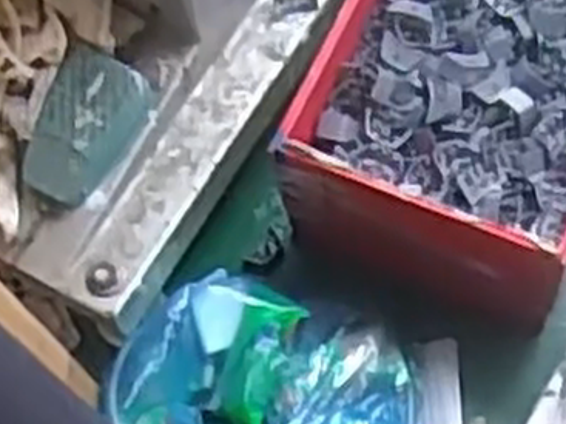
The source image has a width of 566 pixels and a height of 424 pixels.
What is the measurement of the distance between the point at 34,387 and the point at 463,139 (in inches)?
24.47

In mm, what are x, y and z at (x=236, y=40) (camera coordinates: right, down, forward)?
(-38, -142, 1014)

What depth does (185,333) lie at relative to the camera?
3.158ft

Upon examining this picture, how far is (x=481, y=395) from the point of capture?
3.196 ft

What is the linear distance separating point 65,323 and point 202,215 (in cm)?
15.5

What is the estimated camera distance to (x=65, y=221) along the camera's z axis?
969 millimetres

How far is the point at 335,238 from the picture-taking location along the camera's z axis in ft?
3.186

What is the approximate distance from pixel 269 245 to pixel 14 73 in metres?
0.254

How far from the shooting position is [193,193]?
38.65 inches

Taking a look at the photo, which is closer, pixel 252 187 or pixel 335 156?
pixel 335 156

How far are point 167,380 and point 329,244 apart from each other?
0.165 metres

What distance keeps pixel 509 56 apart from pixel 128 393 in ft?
1.307

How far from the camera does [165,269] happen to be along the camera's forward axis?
0.996 meters

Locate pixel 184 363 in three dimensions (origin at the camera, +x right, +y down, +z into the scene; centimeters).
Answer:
(-7.7, 11.9, 97.5)

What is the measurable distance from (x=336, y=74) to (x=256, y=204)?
141 mm

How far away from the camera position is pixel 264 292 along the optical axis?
40.11 inches

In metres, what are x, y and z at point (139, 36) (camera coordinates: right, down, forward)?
(-0.114, -0.140, 0.977)

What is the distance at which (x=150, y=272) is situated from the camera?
0.980 m

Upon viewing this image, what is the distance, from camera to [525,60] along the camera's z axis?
96.2 cm
